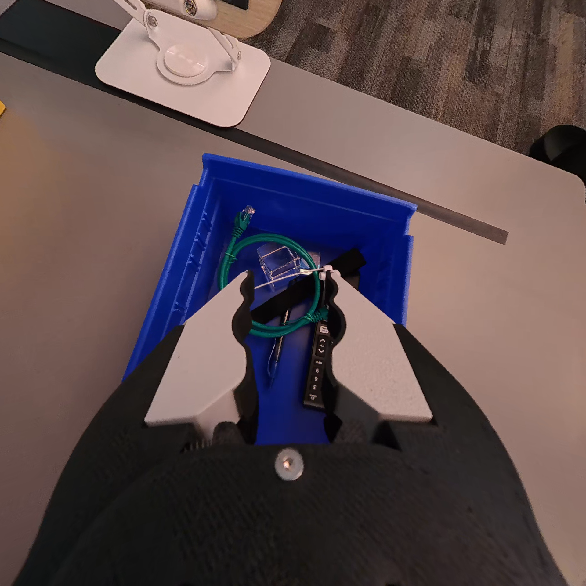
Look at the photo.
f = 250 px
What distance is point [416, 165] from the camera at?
38.0 cm
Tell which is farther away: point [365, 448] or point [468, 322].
point [468, 322]
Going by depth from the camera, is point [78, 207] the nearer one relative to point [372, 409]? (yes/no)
no
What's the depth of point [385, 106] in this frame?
40.2 cm
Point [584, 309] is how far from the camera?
35.0 cm
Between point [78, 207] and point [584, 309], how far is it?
70.0 cm
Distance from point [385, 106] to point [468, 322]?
36.1 cm
